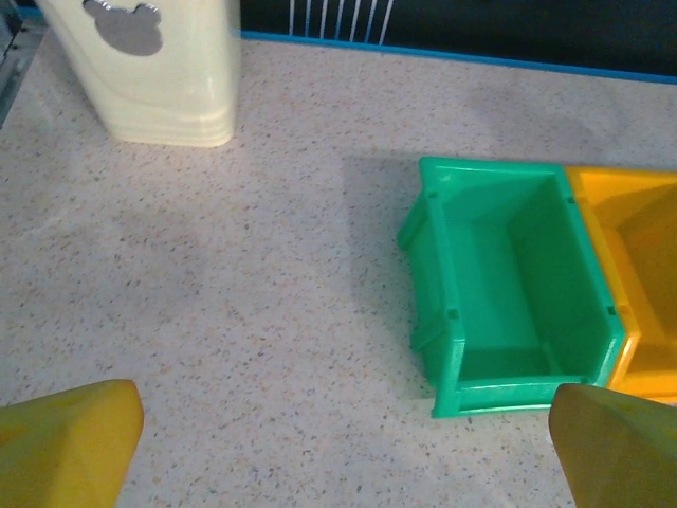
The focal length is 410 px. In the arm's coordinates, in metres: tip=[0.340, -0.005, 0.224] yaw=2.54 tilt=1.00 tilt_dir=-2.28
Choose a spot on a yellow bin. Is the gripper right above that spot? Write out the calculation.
Yellow bin: pixel (628, 206)
Spot straight below the gripper: (292, 457)
Offset right in the picture: about 0.289 m
Offset up in the picture: about 0.206 m
Picture right, in the arm's axes = (cos(yaw), sin(yaw)) = (cos(2.54), sin(2.54)) = (-0.824, 0.566)
Picture up, in the arm's axes = (-sin(yaw), cos(yaw)) = (-0.566, -0.824)
Move = offset right * picture right + offset up * picture up = 0.289 * (-0.824, 0.566) + 0.206 * (-0.566, -0.824) = (-0.355, -0.006) m
Target = tip + move = (0.340, -0.005) + (-0.355, -0.006) = (-0.015, -0.011) m
Distance to move = sqrt((-0.355)^2 + (-0.006)^2) = 0.355 m
Lined up (within 0.02 m)? 0.355 >= 0.02, so no
